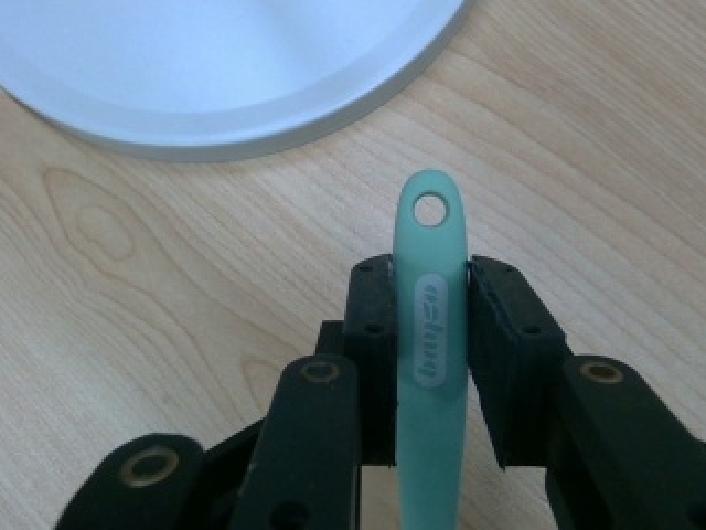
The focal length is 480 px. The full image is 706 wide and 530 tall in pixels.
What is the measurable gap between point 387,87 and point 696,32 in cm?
11.1

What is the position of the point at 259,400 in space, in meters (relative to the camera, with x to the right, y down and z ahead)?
(-0.029, 0.042, 0.153)

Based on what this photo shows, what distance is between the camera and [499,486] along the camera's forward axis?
140mm

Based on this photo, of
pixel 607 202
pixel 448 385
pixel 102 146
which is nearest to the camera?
pixel 448 385

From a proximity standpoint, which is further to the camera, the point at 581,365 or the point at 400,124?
the point at 400,124

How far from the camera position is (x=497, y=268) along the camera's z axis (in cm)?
9.6

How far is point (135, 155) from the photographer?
0.169 meters

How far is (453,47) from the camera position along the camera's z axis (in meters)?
0.166

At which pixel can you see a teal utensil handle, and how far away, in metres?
(431, 332), 0.099 metres

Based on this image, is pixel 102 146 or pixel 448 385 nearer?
pixel 448 385

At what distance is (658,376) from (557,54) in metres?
0.113

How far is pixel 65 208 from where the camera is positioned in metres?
0.170

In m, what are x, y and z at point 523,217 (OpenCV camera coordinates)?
(0.056, -0.016, 0.153)

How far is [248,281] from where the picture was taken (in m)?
0.160

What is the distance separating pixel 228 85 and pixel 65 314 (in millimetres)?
92

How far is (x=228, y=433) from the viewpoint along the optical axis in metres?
0.152

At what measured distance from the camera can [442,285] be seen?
97 millimetres
